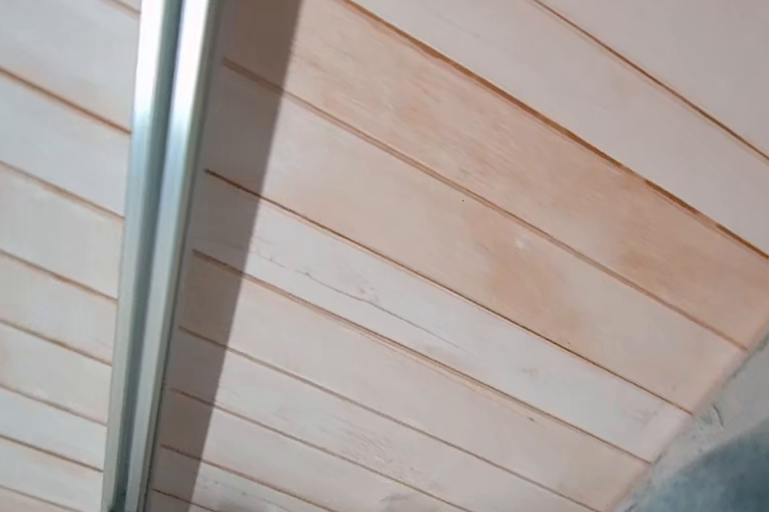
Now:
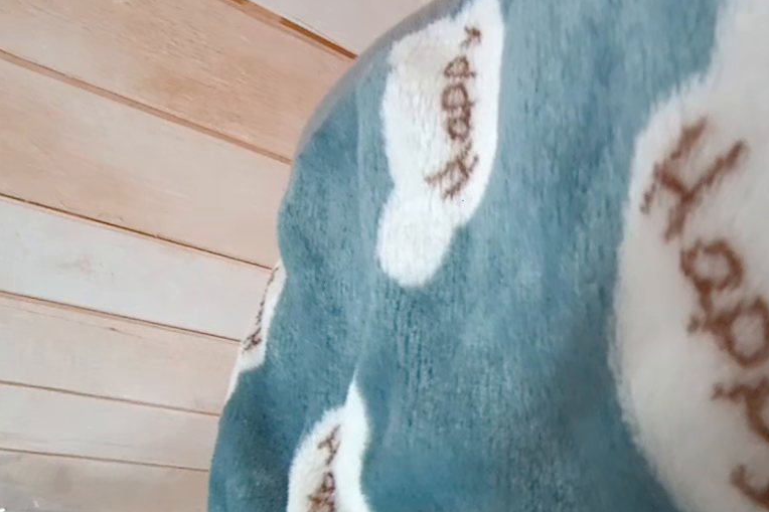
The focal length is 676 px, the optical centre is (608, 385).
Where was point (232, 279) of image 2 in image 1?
[621, 394]
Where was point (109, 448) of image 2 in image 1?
[489, 507]
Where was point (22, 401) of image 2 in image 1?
[454, 461]
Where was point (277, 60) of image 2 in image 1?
[705, 249]
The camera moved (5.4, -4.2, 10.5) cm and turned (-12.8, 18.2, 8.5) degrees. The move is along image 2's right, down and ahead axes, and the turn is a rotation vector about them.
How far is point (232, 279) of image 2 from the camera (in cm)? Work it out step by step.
In image 1: (621, 394)
Lens distortion: small
Corrected for the turn = (621, 394) rotated by (12.8, -18.2, -8.5) degrees = (387, 252)
Disparity in x = 387 - 232 = 155 px
Pixels from centre = 387 - 608 = -221 px
Depth = (focal length * move right - pixels from centre * move ahead) / disparity = (676 * 5.4 - (-221) * 10.5) / 155 = (3650.4 - (-2320.5)) / 155 = 5970.9 / 155 = 38.5 cm
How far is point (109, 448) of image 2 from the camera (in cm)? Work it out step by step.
In image 1: (489, 507)
Lens distortion: small, but non-square pixels can throw off triangulation
Depth by eye: about 48.2 cm
